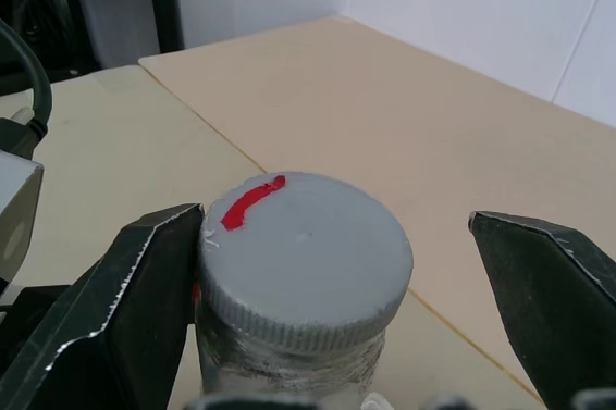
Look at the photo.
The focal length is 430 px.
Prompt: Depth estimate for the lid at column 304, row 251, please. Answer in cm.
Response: The lid at column 304, row 251 sits about 8.0 centimeters away.

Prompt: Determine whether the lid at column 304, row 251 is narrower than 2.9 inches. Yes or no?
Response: yes

